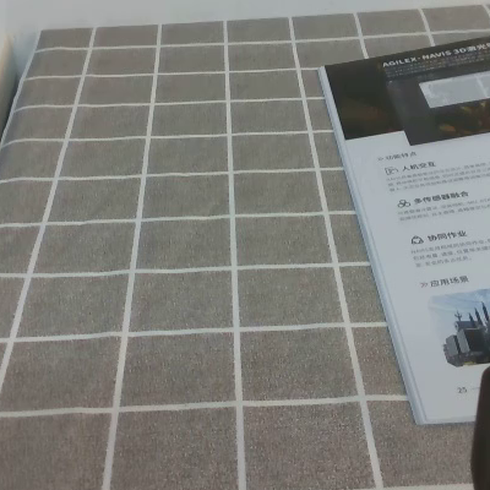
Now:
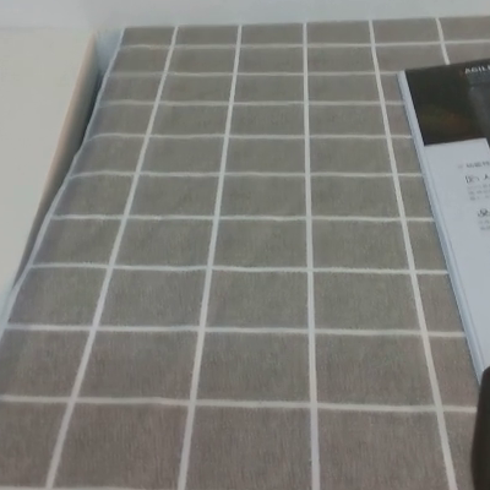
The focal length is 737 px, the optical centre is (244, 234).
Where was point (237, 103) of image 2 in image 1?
[158, 104]
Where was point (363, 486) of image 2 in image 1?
[289, 482]
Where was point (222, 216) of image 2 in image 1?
[144, 218]
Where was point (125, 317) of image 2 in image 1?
[44, 327]
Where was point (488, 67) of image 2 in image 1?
[405, 61]
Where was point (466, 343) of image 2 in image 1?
[388, 332]
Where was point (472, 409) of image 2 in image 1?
[395, 398]
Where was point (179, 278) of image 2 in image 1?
[101, 283]
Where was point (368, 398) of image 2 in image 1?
[293, 393]
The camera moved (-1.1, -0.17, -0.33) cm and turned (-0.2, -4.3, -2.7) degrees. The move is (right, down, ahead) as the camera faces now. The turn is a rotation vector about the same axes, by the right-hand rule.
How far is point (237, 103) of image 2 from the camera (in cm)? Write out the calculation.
Match in image 1: (158, 104)
Lens distortion: small
Without the rotation = (158, 104) rotated by (0.2, 4.3, 2.7) degrees = (220, 99)
Parallax in x = 220 - 237 = -17 px
Pixels from centre = 220 - 244 = -24 px
Depth = (focal length * move right - pixels from centre * move ahead) / parallax = (737 * (-1.1) - (-24) * (-0.33)) / (-17) = (-810.7 - 7.92) / (-17) = -818.62 / (-17) = 48.2 cm
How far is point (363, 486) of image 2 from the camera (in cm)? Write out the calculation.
Match in image 1: (289, 482)
Lens distortion: small
Without the rotation = (289, 482) rotated by (0.2, 4.3, 2.7) degrees = (333, 484)
Parallax in x = 333 - 363 = -30 px
Pixels from centre = 333 - 244 = 89 px
Depth = (focal length * move right - pixels from centre * move ahead) / parallax = (737 * (-1.1) - 89 * (-0.33)) / (-30) = (-810.7 - (-29.37)) / (-30) = -781.33 / (-30) = 26.0 cm
